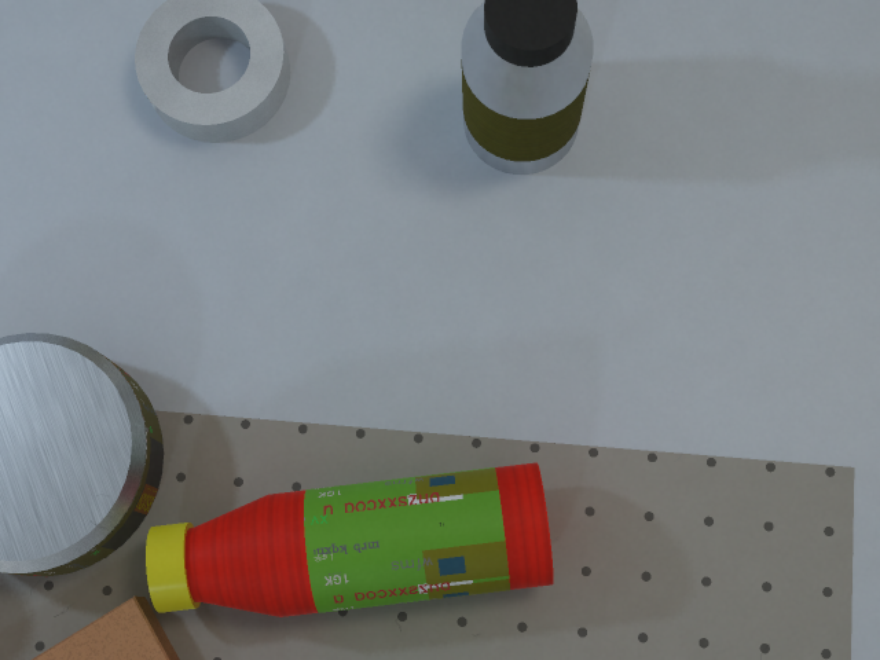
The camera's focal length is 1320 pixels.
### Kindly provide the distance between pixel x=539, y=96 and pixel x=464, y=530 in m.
0.148

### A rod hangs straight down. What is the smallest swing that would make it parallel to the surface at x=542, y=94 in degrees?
27

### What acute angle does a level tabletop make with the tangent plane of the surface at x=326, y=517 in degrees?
26

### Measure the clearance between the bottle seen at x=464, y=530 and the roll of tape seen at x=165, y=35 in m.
0.143

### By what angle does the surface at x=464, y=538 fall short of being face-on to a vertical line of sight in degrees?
9

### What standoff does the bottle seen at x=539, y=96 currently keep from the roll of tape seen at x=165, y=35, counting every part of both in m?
0.070

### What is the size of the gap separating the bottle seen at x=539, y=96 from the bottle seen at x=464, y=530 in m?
0.115

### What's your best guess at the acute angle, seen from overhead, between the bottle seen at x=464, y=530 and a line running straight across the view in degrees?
7

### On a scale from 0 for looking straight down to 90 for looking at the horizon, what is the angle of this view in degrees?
13

